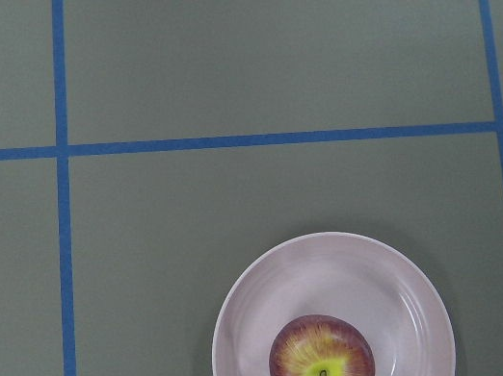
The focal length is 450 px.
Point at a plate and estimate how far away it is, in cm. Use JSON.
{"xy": [346, 276], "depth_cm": 39.5}
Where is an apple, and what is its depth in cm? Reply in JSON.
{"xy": [320, 360], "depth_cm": 32.1}
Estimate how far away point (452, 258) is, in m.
0.41
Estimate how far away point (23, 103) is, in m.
0.40
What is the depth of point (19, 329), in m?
0.38
